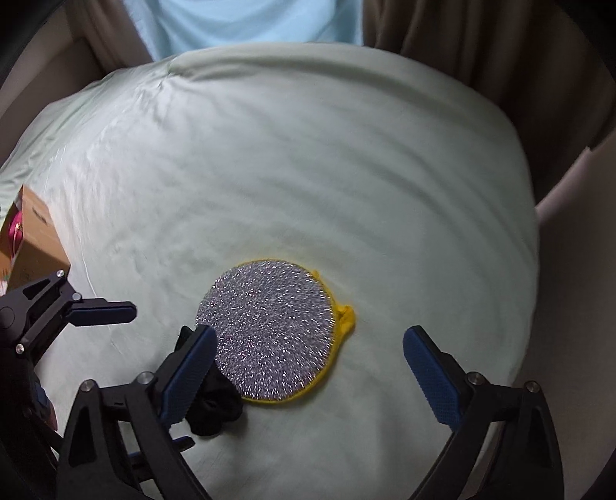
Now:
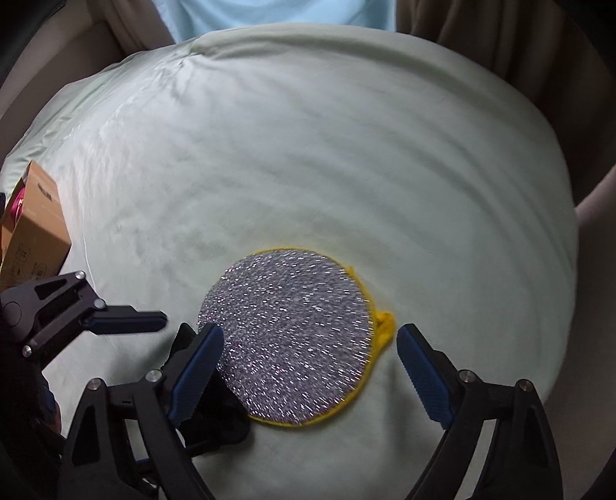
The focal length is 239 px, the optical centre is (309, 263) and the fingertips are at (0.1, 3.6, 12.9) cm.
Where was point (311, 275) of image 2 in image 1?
[283, 280]
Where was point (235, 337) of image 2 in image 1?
[226, 333]
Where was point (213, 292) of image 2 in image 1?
[206, 299]
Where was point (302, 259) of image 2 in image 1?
[276, 267]
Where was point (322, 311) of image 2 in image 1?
[293, 307]
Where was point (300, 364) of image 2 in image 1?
[278, 350]
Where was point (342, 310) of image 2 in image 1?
[308, 305]
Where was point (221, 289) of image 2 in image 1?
[213, 295]
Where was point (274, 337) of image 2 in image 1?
[257, 330]
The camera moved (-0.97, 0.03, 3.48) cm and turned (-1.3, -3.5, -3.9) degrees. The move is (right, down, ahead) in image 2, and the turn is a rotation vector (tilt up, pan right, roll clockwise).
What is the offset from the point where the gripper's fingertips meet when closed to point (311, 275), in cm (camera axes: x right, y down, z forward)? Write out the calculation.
Same point in image 1: (283, 280)
Lens distortion: too large to triangulate
Depth by eye ≈ 13.5 cm
Right of the camera = (x − centre x) × depth ÷ focal length = (311 − 309) × 13.5 ÷ 239 = 0.1 cm
Down from the camera = (y − centre y) × depth ÷ focal length = (275 − 263) × 13.5 ÷ 239 = 0.7 cm
From the fingertips = (right, down, depth) − fingertips = (0.1, 0.7, 13.5) − (0.1, 3.6, 12.9) = (0.0, -2.9, 0.6) cm
Between the fingers? no
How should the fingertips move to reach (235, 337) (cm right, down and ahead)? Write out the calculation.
Same point in image 1: (226, 333)
Lens distortion: small
Corrected for the turn = (226, 333) rotated by (1.3, 3.5, 3.9) degrees = (238, 321)
Parallax in y = 321 − 337 = -16 px
Pixels from centre = 321 − 263 = 58 px
Depth = (focal length × move down − pixels from centre × move ahead) ÷ parallax = (239 × 0.03 − 58 × 3.48) ÷ (-16) = (7.17 − 201.84) ÷ (-16) = -194.67 ÷ (-16) = 12.2 cm
Right of the camera ≈ -4.0 cm
Down from the camera ≈ 4.1 cm
From the fingertips = (right, down, depth) − fingertips = (-4.0, 4.1, 12.2) − (0.1, 3.6, 12.9) = (-4.1, 0.5, -0.7) cm
Between the fingers? maybe
